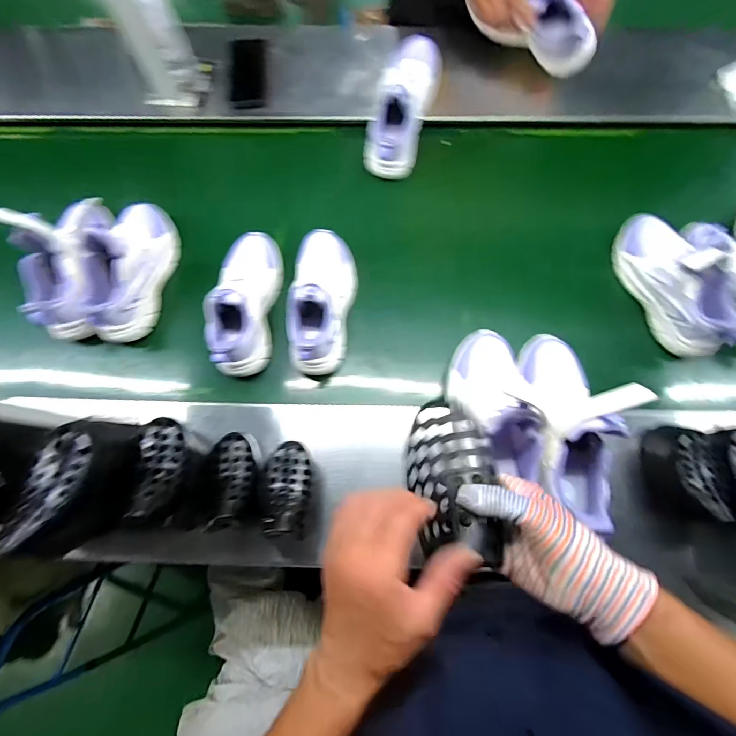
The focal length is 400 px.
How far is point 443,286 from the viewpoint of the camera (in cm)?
73.7

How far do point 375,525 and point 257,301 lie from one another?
1.420 ft

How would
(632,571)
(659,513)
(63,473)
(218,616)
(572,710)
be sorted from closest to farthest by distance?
1. (572,710)
2. (632,571)
3. (63,473)
4. (659,513)
5. (218,616)

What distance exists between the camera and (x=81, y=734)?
1.173m

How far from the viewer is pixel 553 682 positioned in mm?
270

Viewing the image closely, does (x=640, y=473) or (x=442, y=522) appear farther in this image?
(x=640, y=473)

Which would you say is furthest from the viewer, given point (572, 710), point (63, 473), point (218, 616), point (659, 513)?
point (218, 616)

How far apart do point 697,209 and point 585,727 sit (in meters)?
0.854

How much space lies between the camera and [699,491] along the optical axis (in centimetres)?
51.4

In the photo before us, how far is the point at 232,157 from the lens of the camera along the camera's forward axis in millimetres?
860

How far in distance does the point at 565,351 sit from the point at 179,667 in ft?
4.910

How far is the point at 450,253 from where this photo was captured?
2.492ft

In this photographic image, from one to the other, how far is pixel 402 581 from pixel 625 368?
23.97 inches

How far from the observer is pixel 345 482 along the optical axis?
63.3cm

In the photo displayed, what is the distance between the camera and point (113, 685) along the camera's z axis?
120.9cm

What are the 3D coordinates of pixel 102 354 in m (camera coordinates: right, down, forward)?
(-0.474, -0.023, 0.720)

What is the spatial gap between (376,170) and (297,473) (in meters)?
0.580

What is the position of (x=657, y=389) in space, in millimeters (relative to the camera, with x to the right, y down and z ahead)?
(529, 40, 738)

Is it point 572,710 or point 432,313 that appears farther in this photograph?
point 432,313

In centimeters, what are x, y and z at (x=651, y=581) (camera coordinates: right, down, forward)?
(21.2, 16.0, 30.2)

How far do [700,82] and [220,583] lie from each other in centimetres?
156.4

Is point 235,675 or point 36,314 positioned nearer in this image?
point 36,314

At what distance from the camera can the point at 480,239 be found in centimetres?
76.1
